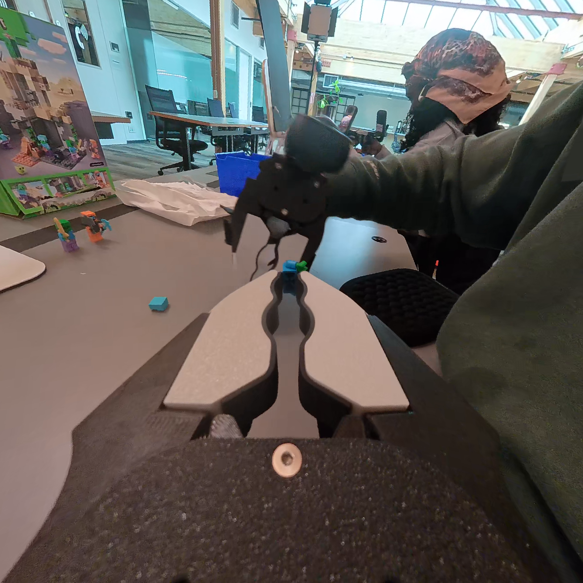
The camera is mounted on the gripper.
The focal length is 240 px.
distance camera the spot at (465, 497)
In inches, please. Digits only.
1.8

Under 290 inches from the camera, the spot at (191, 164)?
Yes

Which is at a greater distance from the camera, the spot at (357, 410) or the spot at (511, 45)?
spot at (511, 45)

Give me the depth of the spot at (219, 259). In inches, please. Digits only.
15.1

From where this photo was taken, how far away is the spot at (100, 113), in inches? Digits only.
67.6

